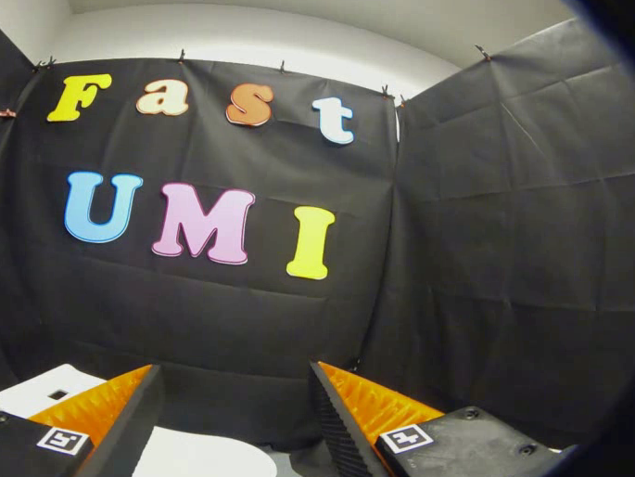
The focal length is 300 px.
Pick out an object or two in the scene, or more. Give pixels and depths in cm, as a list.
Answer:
- white tank [43, 392]: 39.0 cm

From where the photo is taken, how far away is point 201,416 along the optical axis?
88.8cm

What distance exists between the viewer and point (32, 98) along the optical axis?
83.9cm

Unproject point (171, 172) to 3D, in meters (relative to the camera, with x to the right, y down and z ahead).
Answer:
(-0.531, -0.291, 1.014)

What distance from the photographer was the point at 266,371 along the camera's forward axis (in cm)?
100.0

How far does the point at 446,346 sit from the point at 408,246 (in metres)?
0.460

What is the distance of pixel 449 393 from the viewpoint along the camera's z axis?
2.597ft

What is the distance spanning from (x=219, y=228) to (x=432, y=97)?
1.144m

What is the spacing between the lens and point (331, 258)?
45.81 inches

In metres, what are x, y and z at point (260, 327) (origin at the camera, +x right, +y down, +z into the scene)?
(-0.192, 0.361, 1.021)

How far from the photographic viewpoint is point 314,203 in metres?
1.181

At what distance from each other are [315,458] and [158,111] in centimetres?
183.9

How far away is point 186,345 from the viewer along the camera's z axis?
3.008ft

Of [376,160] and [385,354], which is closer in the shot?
[385,354]

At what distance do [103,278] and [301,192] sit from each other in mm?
830

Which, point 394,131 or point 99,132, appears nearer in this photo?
point 99,132

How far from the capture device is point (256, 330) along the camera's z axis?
1013 millimetres

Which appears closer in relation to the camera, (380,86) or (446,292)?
(446,292)
